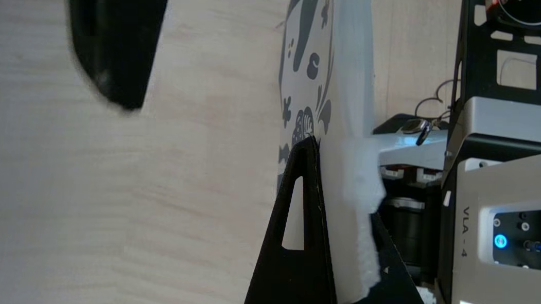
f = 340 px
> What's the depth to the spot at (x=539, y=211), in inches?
Depth: 16.2 inches.
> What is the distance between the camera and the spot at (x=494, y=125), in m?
About 0.415 metres from the camera.
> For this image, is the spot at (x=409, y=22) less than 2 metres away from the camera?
yep
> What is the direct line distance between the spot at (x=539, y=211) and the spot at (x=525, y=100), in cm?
Best guess: 14.9 centimetres.
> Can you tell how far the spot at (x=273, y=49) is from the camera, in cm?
Estimated at 27.1 centimetres.
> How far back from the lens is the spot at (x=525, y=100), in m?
Somewhere near 0.426 metres.
